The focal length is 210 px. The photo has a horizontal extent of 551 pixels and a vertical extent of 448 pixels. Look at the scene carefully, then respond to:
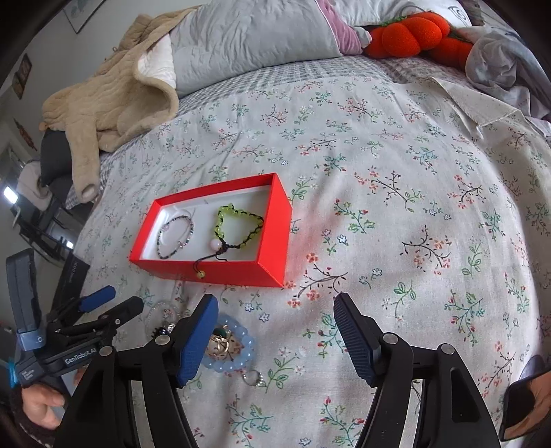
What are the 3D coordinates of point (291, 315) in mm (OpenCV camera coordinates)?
(13, 65, 183)

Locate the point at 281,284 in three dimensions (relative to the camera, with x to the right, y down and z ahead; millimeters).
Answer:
(4, 38, 190)

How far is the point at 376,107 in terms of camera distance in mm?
291

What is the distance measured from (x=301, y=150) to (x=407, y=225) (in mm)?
174

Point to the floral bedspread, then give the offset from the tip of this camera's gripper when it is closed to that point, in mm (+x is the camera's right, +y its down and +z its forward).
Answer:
(395, 165), offset (147, -132, 92)

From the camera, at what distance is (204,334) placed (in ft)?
0.289

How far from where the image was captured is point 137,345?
21.2cm

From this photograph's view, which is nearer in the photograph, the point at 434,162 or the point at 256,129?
the point at 434,162

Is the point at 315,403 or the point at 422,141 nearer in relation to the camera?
the point at 315,403

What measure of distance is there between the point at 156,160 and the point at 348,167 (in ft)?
1.582

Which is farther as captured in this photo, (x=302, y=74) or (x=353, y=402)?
(x=302, y=74)

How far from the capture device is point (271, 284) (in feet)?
0.626

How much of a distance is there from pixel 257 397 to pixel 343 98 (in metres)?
0.456

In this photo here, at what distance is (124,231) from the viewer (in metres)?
0.336

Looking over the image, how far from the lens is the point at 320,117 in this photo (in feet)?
1.079

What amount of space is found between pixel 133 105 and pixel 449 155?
103.1 centimetres

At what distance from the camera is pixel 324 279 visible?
189 millimetres

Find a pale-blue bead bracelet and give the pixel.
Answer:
(229, 344)

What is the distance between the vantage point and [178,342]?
0.071 m
